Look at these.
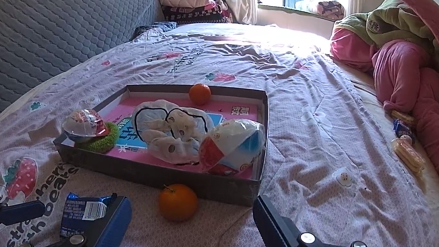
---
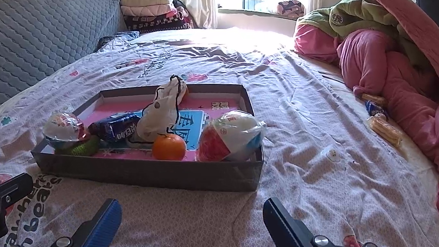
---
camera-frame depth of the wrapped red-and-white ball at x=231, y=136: 17 centimetres
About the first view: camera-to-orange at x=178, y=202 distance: 18 centimetres
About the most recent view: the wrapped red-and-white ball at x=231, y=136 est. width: 6 centimetres
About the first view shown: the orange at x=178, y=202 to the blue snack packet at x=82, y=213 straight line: 10 centimetres
